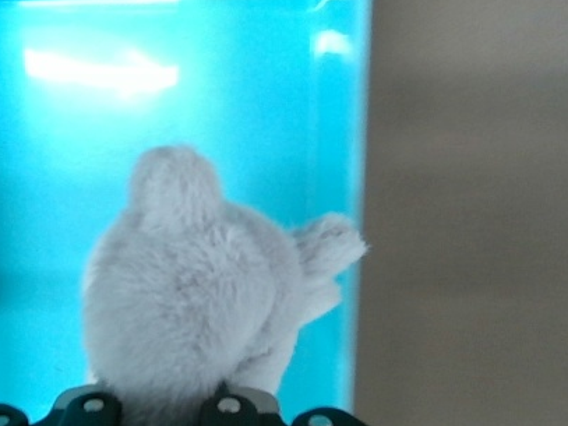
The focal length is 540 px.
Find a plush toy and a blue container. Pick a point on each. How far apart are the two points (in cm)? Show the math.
Plush toy: pixel (201, 292), depth ≈ 13.3 cm
Blue container: pixel (13, 77), depth ≈ 34.8 cm
Offset across the image ≈ 15.6 cm
Depth offset = 34.8 - 13.3 = 21.5 cm
Straight-line distance = √(offset across the image² + depth offset²) = √(15.6² + 21.5²) = 26.6 cm
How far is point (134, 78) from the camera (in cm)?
34.1
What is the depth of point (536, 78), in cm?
31.9
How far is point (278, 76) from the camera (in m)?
0.333
